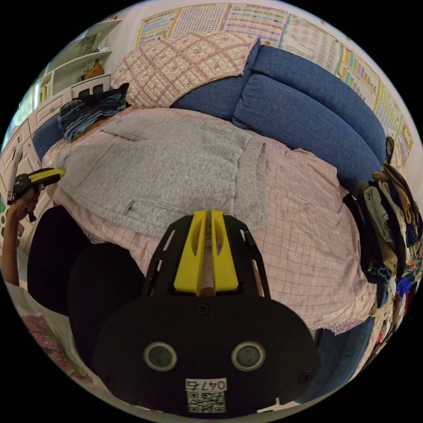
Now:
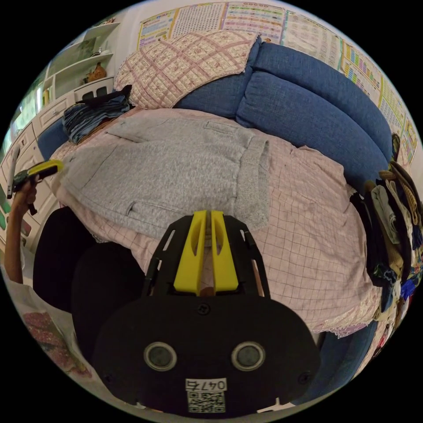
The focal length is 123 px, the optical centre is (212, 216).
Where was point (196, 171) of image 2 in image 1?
[195, 171]
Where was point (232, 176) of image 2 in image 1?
[231, 176]
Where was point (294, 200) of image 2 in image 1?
[290, 201]
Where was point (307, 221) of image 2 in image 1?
[302, 220]
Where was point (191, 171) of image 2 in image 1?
[191, 171]
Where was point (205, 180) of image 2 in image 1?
[205, 180]
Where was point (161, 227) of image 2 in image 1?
[161, 227]
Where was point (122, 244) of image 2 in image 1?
[120, 244]
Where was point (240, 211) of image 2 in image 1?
[240, 210]
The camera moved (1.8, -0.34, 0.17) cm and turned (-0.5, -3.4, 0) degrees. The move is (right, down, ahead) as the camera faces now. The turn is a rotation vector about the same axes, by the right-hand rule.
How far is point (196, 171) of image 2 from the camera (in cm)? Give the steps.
Match in image 1: (195, 171)
Lens distortion: small
Corrected for the turn = (195, 171) rotated by (0.5, 3.4, 0) degrees = (202, 170)
Shift in x = 202 − 196 = 6 px, too small to triangulate
Depth by eye ≈ 33.4 cm
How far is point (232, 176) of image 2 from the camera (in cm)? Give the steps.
Match in image 1: (231, 176)
Lens distortion: small
Corrected for the turn = (231, 176) rotated by (0.5, 3.4, 0) degrees = (239, 174)
Shift in x = 239 − 232 = 7 px, too small to triangulate
Depth by eye ≈ 34.3 cm
